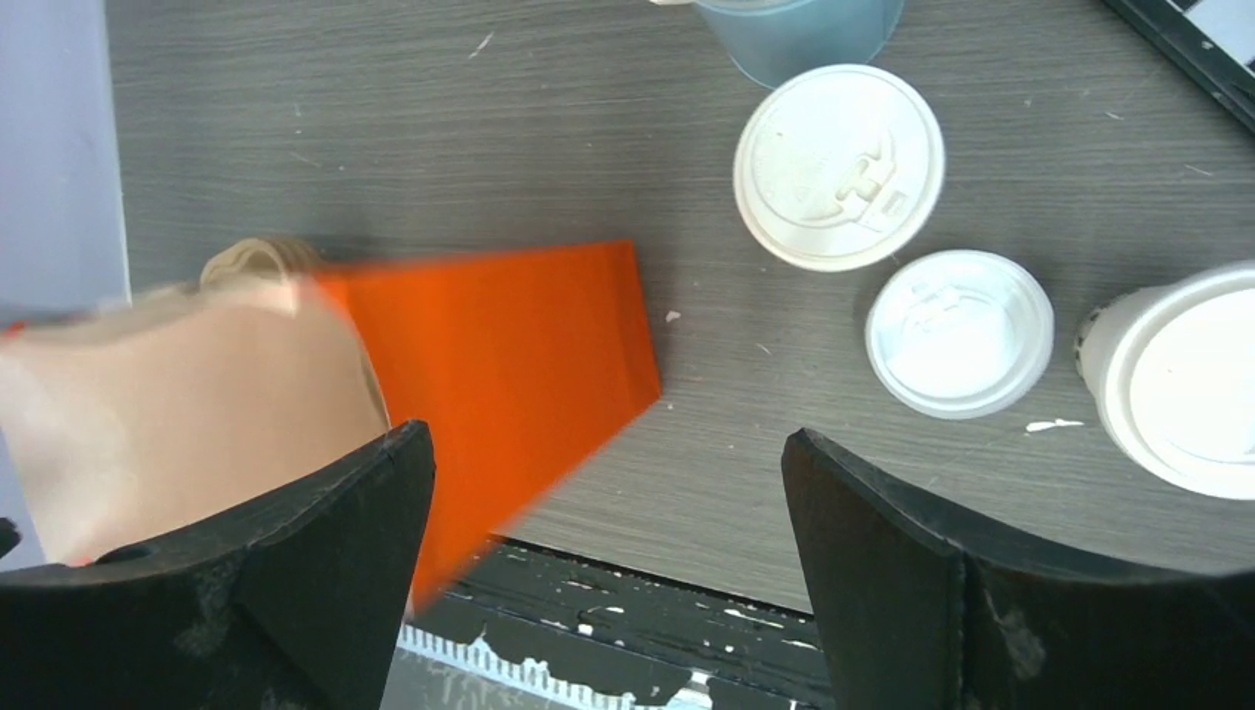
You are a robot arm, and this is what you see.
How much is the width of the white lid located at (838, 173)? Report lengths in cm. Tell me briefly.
Probably around 8.8 cm.

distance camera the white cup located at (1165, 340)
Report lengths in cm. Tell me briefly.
24.0 cm from the camera.

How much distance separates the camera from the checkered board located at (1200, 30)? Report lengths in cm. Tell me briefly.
Maybe 29.7 cm.

